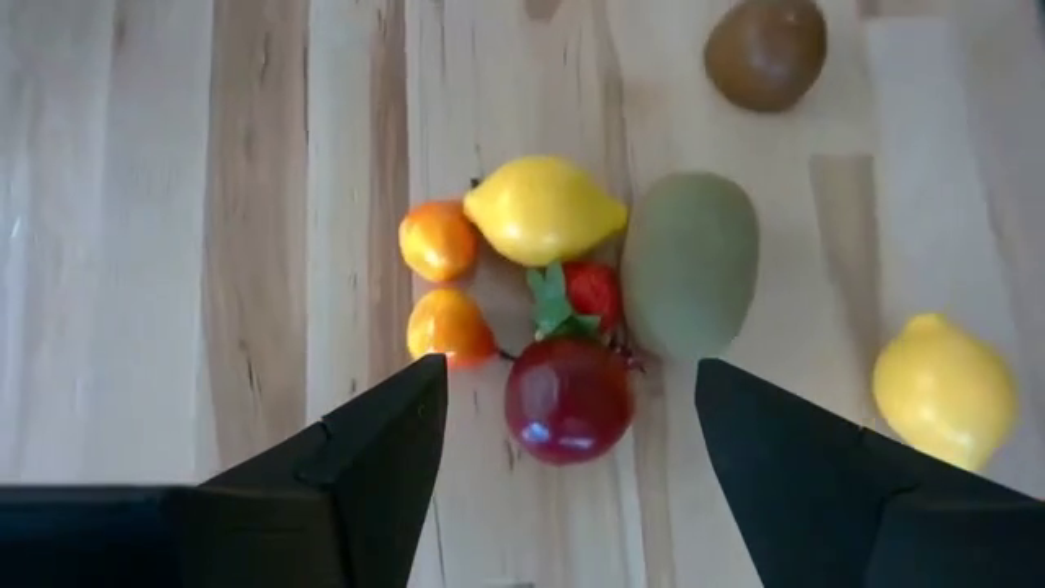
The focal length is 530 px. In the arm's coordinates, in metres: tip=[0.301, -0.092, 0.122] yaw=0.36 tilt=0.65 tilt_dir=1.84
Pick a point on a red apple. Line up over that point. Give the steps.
Red apple: at (567, 400)
Going straight down, the gripper lands at: (544, 417)
Offset right in the picture ≈ 0.007 m
Offset up in the picture ≈ 0.005 m
Picture right, in the arm's axes = (cos(yaw), sin(yaw)) = (cos(0.36), sin(0.36)) = (0.936, 0.352)
Picture up, in the arm's axes = (-sin(yaw), cos(yaw)) = (-0.352, 0.936)
Move = offset right × picture right + offset up × picture up = 0.007 × (0.936, 0.352) + 0.005 × (-0.352, 0.936) = (0.005, 0.007) m
Target = tip + move = (0.301, -0.092) + (0.005, 0.007) = (0.306, -0.085) m
Distance to move = √(0.005² + 0.007²) = 0.009 m
Already lined up (within 0.02 m)? 0.009 < 0.02, so yes
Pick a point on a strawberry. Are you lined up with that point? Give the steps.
Strawberry: at (593, 294)
Going straight down, the gripper lands at: (544, 417)
Offset right in the picture ≈ 0.019 m
Offset up in the picture ≈ 0.045 m
Picture right, in the arm's axes = (cos(yaw), sin(yaw)) = (cos(0.36), sin(0.36)) = (0.936, 0.352)
Picture up, in the arm's axes = (-sin(yaw), cos(yaw)) = (-0.352, 0.936)
Move = offset right × picture right + offset up × picture up = 0.019 × (0.936, 0.352) + 0.045 × (-0.352, 0.936) = (0.002, 0.049) m
Target = tip + move = (0.301, -0.092) + (0.002, 0.049) = (0.303, -0.043) m
Distance to move = √(0.002² + 0.049²) = 0.049 m
Lined up (within 0.02 m)? 0.049 ≥ 0.02, so no
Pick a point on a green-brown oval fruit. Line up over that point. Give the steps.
Green-brown oval fruit: at (689, 267)
Going straight down, the gripper lands at: (544, 417)
Offset right in the picture ≈ 0.051 m
Offset up in the picture ≈ 0.049 m
Picture right, in the arm's axes = (cos(yaw), sin(yaw)) = (cos(0.36), sin(0.36)) = (0.936, 0.352)
Picture up, in the arm's axes = (-sin(yaw), cos(yaw)) = (-0.352, 0.936)
Move = offset right × picture right + offset up × picture up = 0.051 × (0.936, 0.352) + 0.049 × (-0.352, 0.936) = (0.030, 0.064) m
Target = tip + move = (0.301, -0.092) + (0.030, 0.064) = (0.331, -0.028) m
Distance to move = √(0.030² + 0.064²) = 0.071 m
Already lined up (within 0.02 m)? 0.071 ≥ 0.02, so no
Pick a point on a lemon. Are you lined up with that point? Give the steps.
Lemon: at (546, 208)
Going straight down, the gripper lands at: (544, 417)
Offset right in the picture ≈ 0.001 m
Offset up in the picture ≈ 0.074 m
Picture right, in the arm's axes = (cos(yaw), sin(yaw)) = (cos(0.36), sin(0.36)) = (0.936, 0.352)
Picture up, in the arm's axes = (-sin(yaw), cos(yaw)) = (-0.352, 0.936)
Move = offset right × picture right + offset up × picture up = 0.001 × (0.936, 0.352) + 0.074 × (-0.352, 0.936) = (-0.025, 0.070) m
Target = tip + move = (0.301, -0.092) + (-0.025, 0.070) = (0.276, -0.022) m
Distance to move = √((-0.025)² + 0.070²) = 0.074 m
Lined up (within 0.02 m)? 0.074 ≥ 0.02, so no
